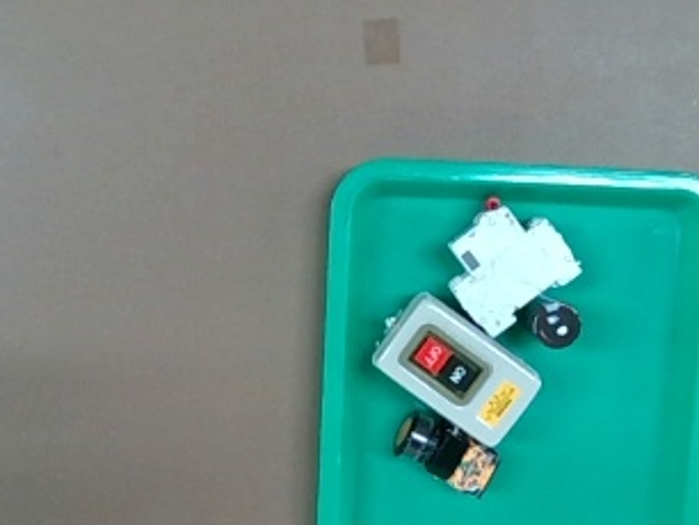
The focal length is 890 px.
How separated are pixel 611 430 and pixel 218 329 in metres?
0.285

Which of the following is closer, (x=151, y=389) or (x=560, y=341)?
(x=560, y=341)

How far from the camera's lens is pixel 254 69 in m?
0.605

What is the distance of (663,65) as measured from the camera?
607 mm

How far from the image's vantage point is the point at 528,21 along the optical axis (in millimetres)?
604

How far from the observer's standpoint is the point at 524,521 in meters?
0.624

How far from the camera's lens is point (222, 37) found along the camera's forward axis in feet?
1.980

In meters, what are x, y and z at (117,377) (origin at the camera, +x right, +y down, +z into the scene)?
(-0.164, 0.082, 0.617)

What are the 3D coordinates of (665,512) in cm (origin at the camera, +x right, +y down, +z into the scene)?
(22.2, 17.6, 61.8)

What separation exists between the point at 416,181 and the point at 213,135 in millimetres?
142

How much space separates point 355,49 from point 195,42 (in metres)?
0.108

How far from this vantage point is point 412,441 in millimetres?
586

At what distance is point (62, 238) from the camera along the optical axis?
611 mm

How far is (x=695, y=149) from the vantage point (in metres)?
0.611

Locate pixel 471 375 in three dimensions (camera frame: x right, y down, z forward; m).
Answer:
(0.078, 0.073, 0.565)

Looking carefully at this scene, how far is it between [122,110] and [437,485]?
340 millimetres

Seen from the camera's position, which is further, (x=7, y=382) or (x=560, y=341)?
(x=7, y=382)

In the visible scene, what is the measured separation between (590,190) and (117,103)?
323 millimetres

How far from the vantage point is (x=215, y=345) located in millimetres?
617

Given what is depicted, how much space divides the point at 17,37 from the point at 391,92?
25.6cm
